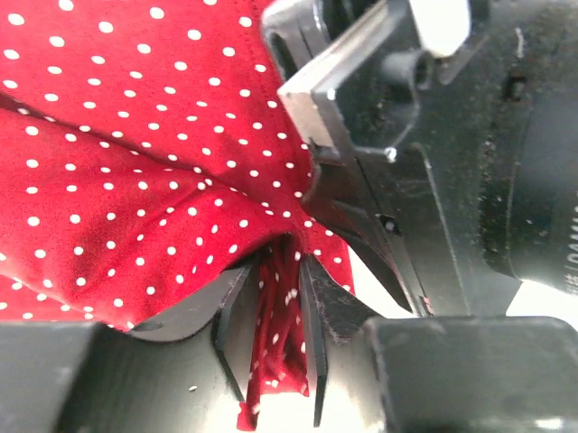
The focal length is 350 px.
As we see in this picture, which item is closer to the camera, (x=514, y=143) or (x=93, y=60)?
(x=514, y=143)

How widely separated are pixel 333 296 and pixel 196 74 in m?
0.09

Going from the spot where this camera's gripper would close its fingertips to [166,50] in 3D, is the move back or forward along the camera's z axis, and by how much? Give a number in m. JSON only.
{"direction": "back", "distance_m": 0.026}

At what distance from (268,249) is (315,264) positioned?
0.03 meters

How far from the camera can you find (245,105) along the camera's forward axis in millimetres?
140

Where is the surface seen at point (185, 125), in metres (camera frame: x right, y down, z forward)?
(-0.043, -0.039, 0.144)

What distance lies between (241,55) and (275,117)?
0.03 m

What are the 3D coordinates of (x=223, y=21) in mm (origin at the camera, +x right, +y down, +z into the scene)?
(-23, -68, 119)

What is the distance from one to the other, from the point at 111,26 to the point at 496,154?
12.4 cm

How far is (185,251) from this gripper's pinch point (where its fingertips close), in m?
0.04

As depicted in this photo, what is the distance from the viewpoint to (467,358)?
3.4cm

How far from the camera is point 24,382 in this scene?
3.7cm

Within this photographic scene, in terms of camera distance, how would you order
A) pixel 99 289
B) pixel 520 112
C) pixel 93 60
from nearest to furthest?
pixel 520 112
pixel 93 60
pixel 99 289

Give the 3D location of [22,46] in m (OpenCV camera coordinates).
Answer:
(-0.092, -0.060, 0.119)

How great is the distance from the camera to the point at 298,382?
6.99 inches

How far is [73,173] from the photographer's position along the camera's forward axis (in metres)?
0.14

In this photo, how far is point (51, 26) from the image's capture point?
4.59 inches

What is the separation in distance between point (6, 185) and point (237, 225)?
8.9cm

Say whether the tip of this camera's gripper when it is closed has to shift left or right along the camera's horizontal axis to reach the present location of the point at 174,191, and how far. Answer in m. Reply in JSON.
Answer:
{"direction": "left", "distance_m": 0.044}

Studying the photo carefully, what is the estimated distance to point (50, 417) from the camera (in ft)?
0.12

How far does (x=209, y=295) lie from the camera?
0.343 feet

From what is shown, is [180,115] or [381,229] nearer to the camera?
[381,229]

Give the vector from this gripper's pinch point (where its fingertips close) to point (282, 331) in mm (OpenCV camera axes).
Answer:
(1, 35, 16)

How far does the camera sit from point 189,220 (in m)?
0.15

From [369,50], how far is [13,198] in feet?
0.48

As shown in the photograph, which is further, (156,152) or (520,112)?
(156,152)

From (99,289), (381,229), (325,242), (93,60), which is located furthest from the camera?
(325,242)
